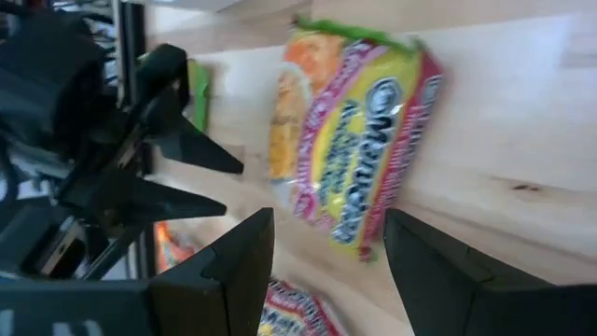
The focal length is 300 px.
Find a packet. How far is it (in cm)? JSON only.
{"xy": [359, 82], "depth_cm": 15.9}
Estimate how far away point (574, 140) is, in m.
0.124
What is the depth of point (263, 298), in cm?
9.0
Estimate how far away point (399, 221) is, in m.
0.093
